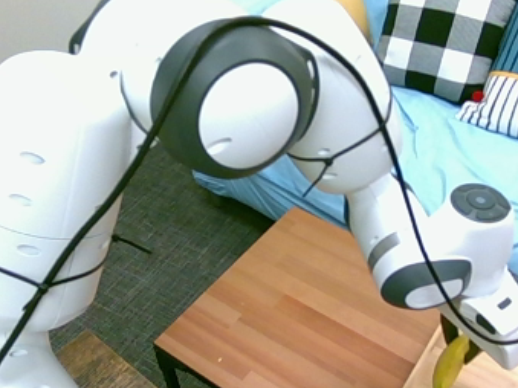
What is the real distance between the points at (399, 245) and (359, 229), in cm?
6.9
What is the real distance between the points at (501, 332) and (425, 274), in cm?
15.4
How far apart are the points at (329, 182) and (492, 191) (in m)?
0.264
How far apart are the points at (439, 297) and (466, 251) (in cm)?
6.4
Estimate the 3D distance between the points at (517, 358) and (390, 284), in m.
0.232
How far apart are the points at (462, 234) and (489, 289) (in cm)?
11.7
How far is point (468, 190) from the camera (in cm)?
73.2
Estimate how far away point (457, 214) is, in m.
0.712
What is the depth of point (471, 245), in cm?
71.8
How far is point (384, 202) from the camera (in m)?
0.780
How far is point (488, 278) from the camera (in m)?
0.775
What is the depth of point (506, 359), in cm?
82.7
